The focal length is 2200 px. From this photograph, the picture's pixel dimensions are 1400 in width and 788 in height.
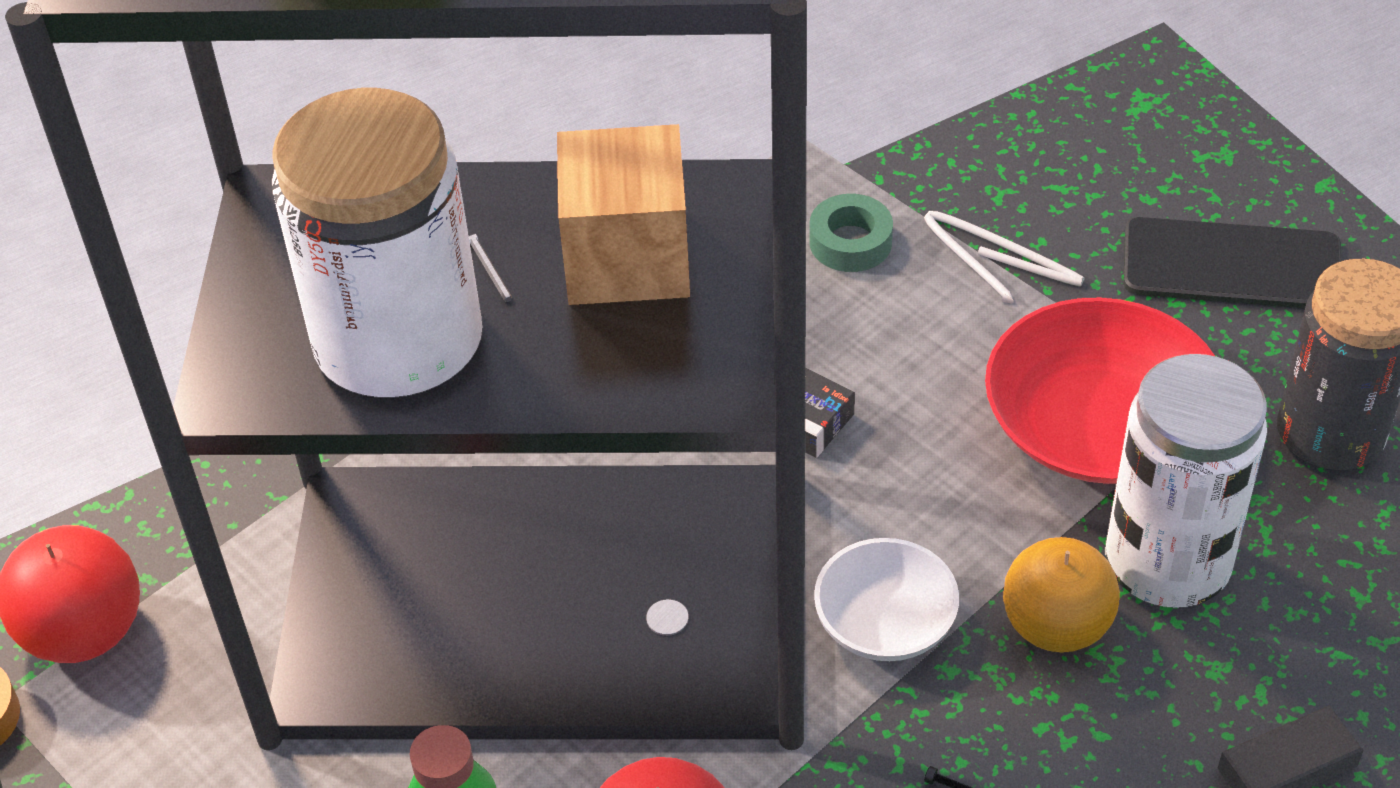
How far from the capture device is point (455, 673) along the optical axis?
4.152 feet

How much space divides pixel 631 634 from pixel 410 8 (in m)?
0.521

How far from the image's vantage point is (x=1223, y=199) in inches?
59.79

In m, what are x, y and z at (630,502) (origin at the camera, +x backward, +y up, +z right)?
(-1.343, -0.066, -0.042)

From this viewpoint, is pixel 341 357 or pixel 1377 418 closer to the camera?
pixel 341 357

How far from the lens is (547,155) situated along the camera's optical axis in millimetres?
2791

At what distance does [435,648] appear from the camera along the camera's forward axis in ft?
4.190

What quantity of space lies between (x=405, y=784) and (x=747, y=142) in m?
1.664

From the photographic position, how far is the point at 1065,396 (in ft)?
4.596

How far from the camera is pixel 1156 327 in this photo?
4.606 ft

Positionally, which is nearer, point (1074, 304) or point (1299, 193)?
point (1074, 304)

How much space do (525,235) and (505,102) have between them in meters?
1.760

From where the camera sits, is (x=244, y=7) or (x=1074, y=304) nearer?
(x=244, y=7)

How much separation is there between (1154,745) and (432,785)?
41.9cm

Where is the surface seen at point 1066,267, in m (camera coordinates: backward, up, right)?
(-1.481, 0.085, 0.247)

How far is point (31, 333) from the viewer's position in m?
2.619

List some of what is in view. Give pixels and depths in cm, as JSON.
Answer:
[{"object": "jar", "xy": [1345, 367], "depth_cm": 128.6}]

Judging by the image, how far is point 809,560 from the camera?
4.358ft
